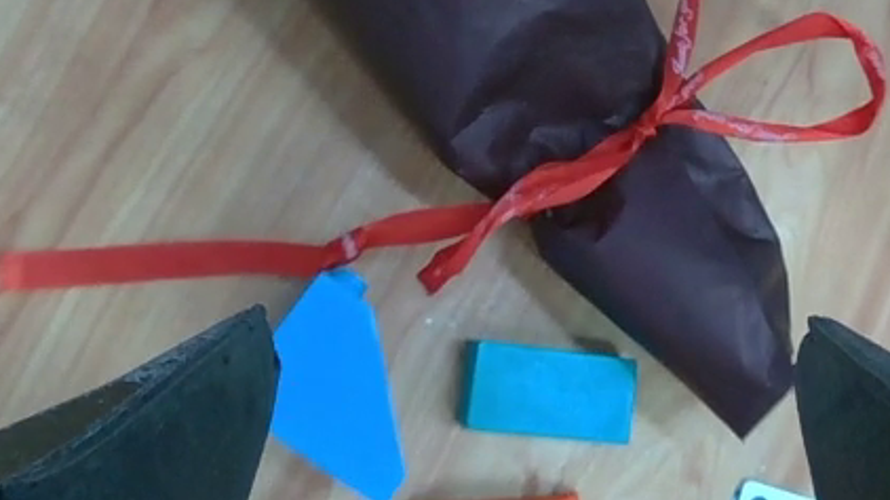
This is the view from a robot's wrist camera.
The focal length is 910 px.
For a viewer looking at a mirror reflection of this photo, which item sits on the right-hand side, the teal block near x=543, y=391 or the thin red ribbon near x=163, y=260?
the thin red ribbon
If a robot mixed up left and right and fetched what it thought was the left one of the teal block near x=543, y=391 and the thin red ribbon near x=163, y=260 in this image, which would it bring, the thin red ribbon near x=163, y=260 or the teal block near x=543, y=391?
the teal block
